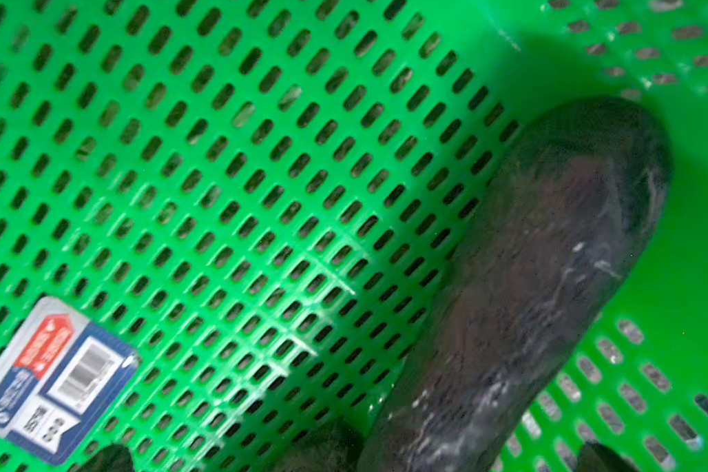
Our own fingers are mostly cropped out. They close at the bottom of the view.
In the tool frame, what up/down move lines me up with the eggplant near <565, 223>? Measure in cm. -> Up by 3.4 cm
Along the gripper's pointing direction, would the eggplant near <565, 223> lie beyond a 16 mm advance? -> Yes
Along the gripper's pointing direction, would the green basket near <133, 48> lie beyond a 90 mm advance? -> No
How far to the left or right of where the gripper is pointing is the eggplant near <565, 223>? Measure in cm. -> Right by 5.1 cm
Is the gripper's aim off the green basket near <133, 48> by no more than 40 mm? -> No
